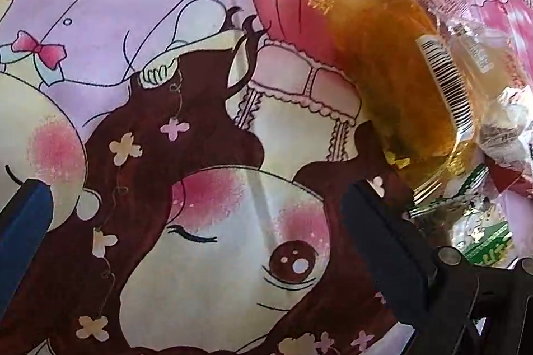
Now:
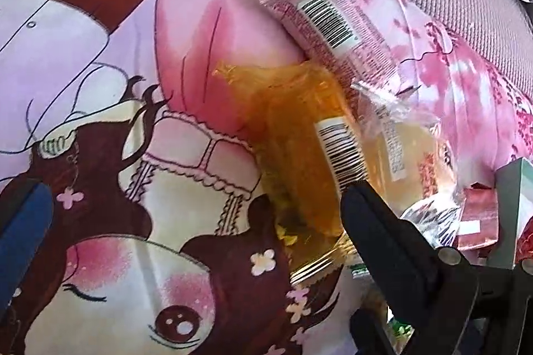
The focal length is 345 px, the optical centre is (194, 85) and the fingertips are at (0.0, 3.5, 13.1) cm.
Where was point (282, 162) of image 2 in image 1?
[382, 86]
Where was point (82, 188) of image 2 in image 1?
[187, 118]
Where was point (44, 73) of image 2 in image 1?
[139, 6]
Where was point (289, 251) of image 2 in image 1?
[403, 174]
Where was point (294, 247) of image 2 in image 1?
[407, 169]
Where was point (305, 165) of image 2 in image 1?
[406, 84]
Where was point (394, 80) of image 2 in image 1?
[468, 15]
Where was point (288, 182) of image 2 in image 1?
[389, 106]
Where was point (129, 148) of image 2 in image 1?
[234, 75]
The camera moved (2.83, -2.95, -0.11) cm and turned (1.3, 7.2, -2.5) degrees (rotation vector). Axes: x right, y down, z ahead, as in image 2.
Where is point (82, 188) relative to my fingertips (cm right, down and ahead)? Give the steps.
Same point in image 1: (187, 118)
Lens distortion: too large to triangulate
Depth ~ 14.2 cm
Right of the camera ~ -5.0 cm
Down from the camera ~ 4.5 cm
Offset = (right, down, depth) - fingertips = (-5.0, 4.5, 14.2) - (0.0, 3.5, 13.1) = (-5.0, 1.0, 1.1) cm
Between the fingers? maybe
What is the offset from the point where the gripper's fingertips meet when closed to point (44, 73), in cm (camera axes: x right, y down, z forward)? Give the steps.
Same point in image 1: (139, 6)
Lens distortion: small
With the camera's turn undone = (139, 6) rotated by (-1.3, -7.2, 2.5) degrees = (97, 9)
Shift in y = 9 - 73 = -64 px
Pixels from centre = 9 - 85 = -76 px
Depth = (focal length * move down - pixels from centre * move ahead) / shift = (345 * (-2.95) - (-76) * (-0.11)) / (-64) = (-1017.75 - 8.36) / (-64) = -1026.11 / (-64) = 16.0 cm
Right of the camera ~ -7.5 cm
Down from the camera ~ -0.6 cm
Offset = (right, down, depth) - fingertips = (-7.5, -0.6, 16.0) - (0.0, 3.5, 13.1) = (-7.5, -4.1, 2.9) cm
Between the fingers? no
